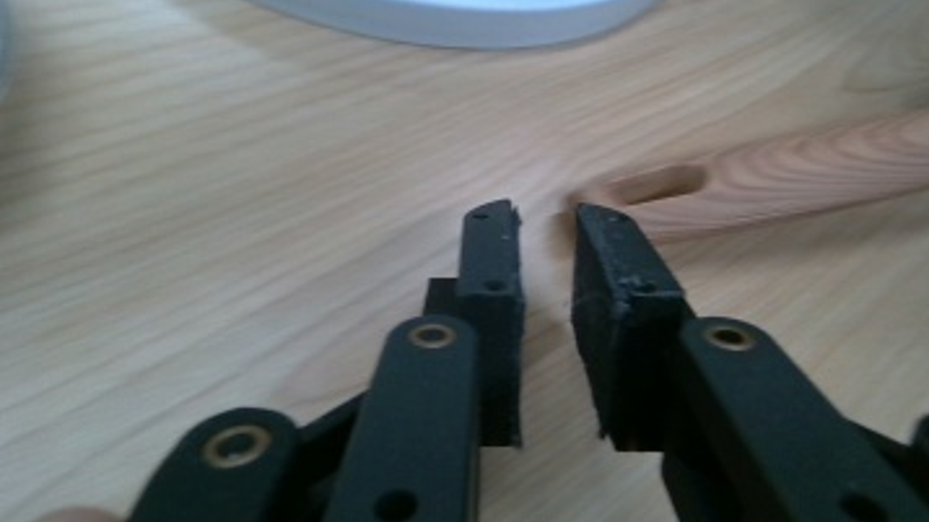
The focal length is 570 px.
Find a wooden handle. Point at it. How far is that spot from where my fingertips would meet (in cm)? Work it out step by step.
Where the fingertips would meet: at (536, 278), depth ≈ 11.4 cm
Wooden handle: at (810, 172), depth ≈ 12.1 cm
Ahead = object depth − fingertip depth = 12.1 − 11.4 = 0.7 cm
Right of the fingertips ≈ 6.0 cm
Down from the fingertips ≈ -2.2 cm
Distance = √(ahead² + right² + down²) = √(0.7² + 6.0² + (-2.2)²) = 6.4 cm
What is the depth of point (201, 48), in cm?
12.0
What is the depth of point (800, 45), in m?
0.182
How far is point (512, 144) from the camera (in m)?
0.130
